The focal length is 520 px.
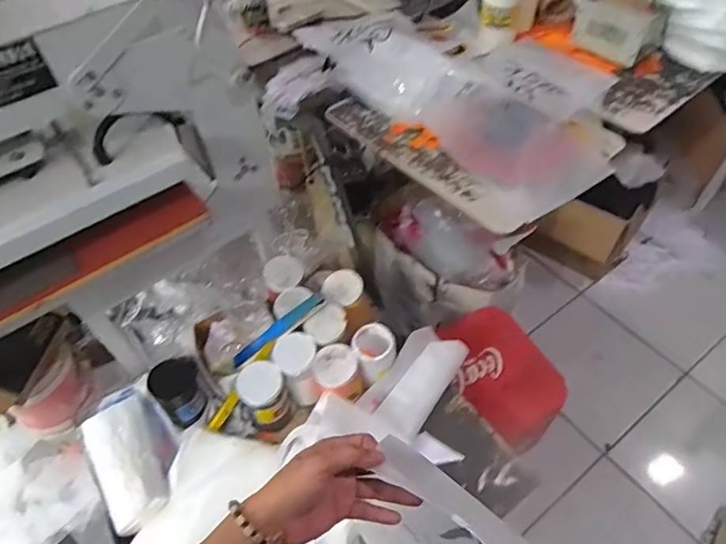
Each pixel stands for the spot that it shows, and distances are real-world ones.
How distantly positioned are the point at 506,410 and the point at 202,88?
97.8 centimetres

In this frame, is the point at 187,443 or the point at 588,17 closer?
the point at 187,443

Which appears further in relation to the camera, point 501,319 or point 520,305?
point 520,305

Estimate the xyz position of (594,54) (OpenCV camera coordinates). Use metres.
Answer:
(0.581, -0.547, 1.294)

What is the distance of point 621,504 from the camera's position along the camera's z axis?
4.459 feet

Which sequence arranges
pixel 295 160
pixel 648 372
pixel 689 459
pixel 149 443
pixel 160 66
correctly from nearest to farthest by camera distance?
pixel 160 66 → pixel 149 443 → pixel 689 459 → pixel 648 372 → pixel 295 160

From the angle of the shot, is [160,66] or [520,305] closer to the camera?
[160,66]

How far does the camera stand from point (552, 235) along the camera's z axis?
1738 mm

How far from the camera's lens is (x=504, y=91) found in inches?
46.43

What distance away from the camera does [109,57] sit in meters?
0.791

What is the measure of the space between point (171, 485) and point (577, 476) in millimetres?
1042

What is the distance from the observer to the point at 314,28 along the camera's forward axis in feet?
4.392

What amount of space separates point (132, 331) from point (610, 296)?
1.538 metres

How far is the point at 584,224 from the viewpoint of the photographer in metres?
1.716

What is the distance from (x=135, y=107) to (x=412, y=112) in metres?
0.564

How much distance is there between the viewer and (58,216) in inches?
33.12

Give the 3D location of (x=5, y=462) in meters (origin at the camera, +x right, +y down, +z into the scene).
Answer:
(-1.058, 0.566, 1.527)

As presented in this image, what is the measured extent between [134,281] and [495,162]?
773mm

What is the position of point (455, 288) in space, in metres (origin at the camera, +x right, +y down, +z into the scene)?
(0.245, 0.043, 1.370)

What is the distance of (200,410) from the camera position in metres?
1.164

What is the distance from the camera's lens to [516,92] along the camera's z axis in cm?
119.2

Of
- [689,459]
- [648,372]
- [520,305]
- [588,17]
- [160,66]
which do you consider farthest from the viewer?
[520,305]

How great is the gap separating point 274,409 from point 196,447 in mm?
184
